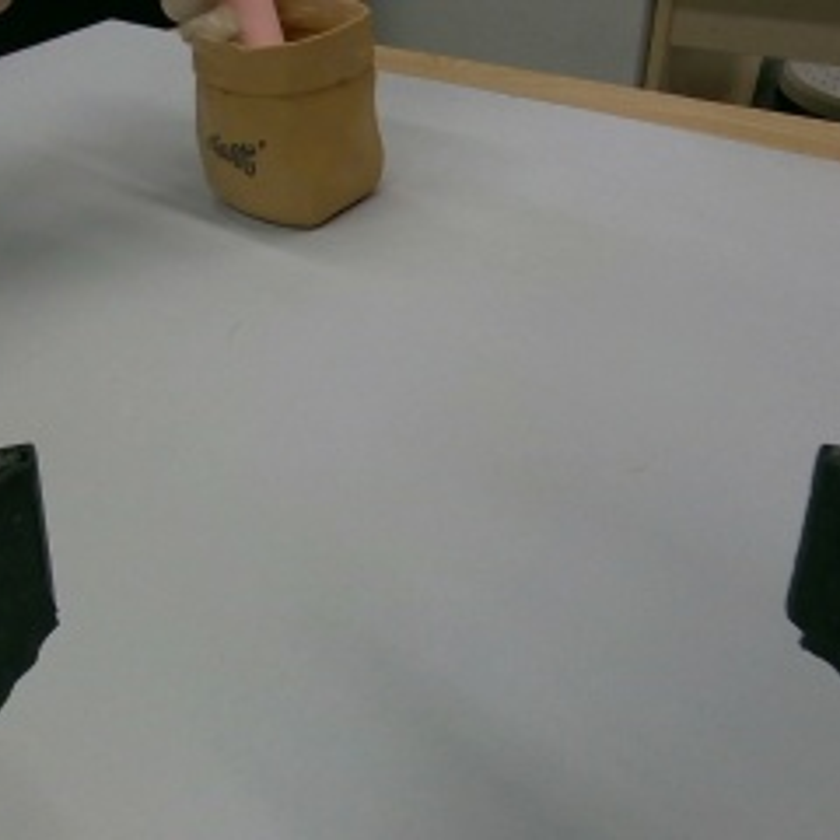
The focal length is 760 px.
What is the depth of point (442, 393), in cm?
24.0
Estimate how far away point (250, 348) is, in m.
0.268
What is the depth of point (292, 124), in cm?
29.9
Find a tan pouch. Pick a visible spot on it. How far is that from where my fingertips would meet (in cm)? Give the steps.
Where the fingertips would meet: at (408, 477), depth: about 11.2 cm
Tan pouch: at (285, 96), depth: about 29.2 cm
Forward = object depth - fingertip depth = 29.2 - 11.2 = 18.0 cm
Right of the fingertips: about -3.3 cm
Down from the fingertips: about -13.4 cm
Total distance = sqrt(forward^2 + right^2 + down^2) = sqrt(18.0^2 + (-3.3)^2 + (-13.4)^2) = 22.7 cm
